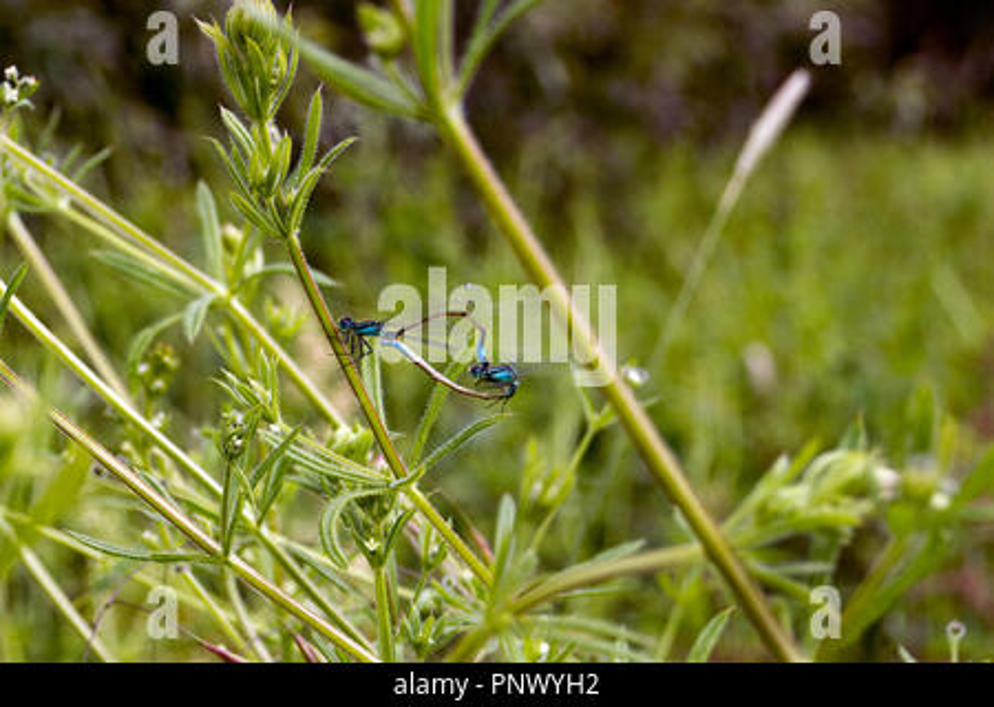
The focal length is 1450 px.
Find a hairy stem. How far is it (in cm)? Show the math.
Location: (372, 412)
Endpoints: (288, 239), (482, 579)
Apparent size = sqrt((482 - 288)^2 + (579 - 239)^2) = 391 px
Physical size ≈ 7.7 cm
Distance from the camera = focal length * physical size / apparent size = 1450 * 7.7 / 391 = 28.6 cm
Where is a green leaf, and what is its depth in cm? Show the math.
Location: (354, 78)
Endpoints: (270, 25), (423, 118)
Apparent size = sqrt((423 - 270)^2 + (118 - 25)^2) = 179 px
Physical size ≈ 3.3 cm
Distance from the camera = focal length * physical size / apparent size = 1450 * 3.3 / 179 = 26.7 cm
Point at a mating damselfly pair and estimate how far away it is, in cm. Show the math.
Location: (396, 341)
Endpoints: (339, 321), (520, 381)
Apparent size = sqrt((520 - 339)^2 + (381 - 321)^2) = 191 px
Physical size ≈ 4.2 cm
Distance from the camera = focal length * physical size / apparent size = 1450 * 4.2 / 191 = 31.9 cm
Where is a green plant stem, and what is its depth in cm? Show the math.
Location: (615, 381)
Endpoints: (442, 111), (787, 659)
Apparent size = sqrt((787 - 442)^2 + (659 - 111)^2) = 648 px
Physical size ≈ 12.9 cm
Distance from the camera = focal length * physical size / apparent size = 1450 * 12.9 / 648 = 28.9 cm
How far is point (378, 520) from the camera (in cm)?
30.5
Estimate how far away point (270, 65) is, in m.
0.285
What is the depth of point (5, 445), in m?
0.221
